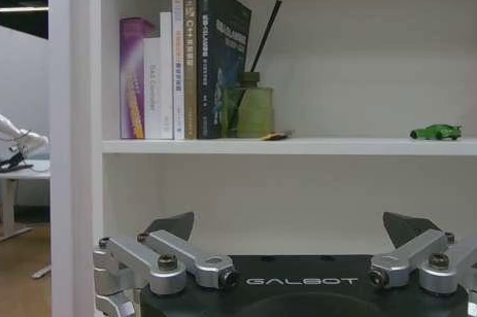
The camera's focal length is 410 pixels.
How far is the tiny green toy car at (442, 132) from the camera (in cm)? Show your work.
Actual size ≈ 7.4 cm
Edges: (411, 132), (461, 132)
Apparent size = 461 - 411 = 50 px
Depth = focal length * actual size / apparent size = 410 * 7.4 / 50 = 60.7 cm
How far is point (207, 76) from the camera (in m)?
0.66
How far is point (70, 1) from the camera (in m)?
0.89
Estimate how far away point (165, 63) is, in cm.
66.8
